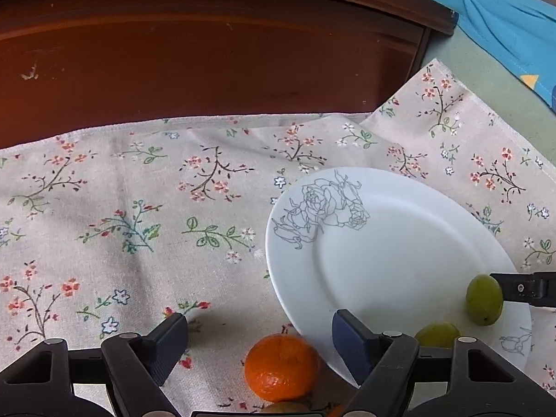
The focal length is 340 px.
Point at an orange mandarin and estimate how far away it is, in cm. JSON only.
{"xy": [281, 367], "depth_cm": 14.1}
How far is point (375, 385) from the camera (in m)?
0.07
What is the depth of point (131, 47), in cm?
22.1
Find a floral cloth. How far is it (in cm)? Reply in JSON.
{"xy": [75, 218], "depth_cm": 20.2}
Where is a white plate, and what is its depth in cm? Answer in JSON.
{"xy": [375, 259], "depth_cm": 21.5}
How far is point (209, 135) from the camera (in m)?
0.28
